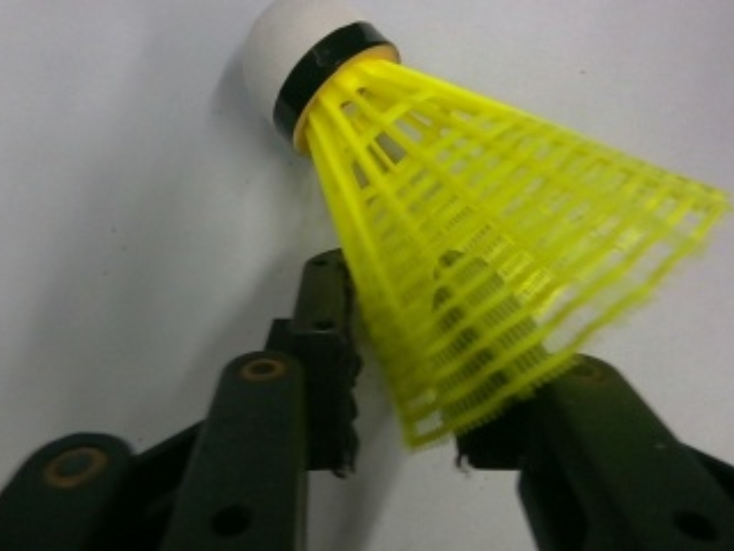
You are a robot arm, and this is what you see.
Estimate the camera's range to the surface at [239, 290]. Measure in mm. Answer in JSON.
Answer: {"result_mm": 108}
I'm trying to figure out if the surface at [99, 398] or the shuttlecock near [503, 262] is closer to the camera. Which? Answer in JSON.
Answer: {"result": "shuttlecock near [503, 262]"}
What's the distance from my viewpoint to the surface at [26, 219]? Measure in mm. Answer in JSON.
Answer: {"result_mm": 102}
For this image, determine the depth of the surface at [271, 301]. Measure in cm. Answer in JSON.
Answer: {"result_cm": 10.9}
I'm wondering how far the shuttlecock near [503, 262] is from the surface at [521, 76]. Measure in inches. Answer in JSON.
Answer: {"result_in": 2.7}
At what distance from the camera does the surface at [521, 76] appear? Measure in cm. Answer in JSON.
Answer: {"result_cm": 11.6}
